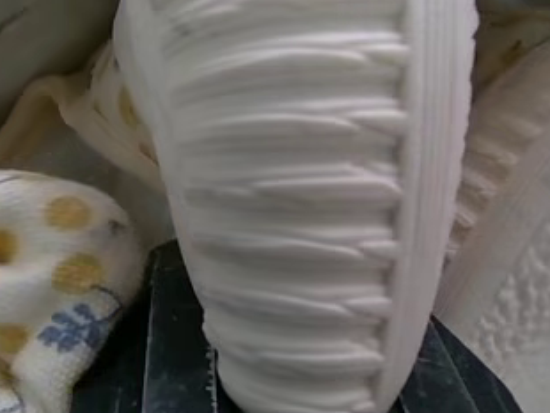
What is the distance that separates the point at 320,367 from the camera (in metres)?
0.058

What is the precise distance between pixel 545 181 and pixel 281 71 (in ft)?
0.155

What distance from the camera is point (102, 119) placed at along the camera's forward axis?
0.099 meters

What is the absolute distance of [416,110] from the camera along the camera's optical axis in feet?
0.187

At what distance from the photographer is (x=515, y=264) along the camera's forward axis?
0.090 meters

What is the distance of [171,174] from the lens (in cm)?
6.2

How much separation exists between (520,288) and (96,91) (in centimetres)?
6.4

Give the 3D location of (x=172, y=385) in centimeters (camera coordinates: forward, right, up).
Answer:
(6.3, -0.9, -1.6)

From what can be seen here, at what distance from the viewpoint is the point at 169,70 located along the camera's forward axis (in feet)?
0.197

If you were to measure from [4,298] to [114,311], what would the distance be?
0.038ft

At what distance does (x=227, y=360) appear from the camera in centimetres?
6.2

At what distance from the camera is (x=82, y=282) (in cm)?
7.3

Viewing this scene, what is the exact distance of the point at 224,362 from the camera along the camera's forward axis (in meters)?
0.062

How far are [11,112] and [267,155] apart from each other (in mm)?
66

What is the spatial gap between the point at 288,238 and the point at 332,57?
0.048 feet

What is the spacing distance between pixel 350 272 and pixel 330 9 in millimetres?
21

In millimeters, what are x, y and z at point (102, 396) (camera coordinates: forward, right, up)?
(66, -17, -18)

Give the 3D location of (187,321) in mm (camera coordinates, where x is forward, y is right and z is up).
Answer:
(72, -9, -12)
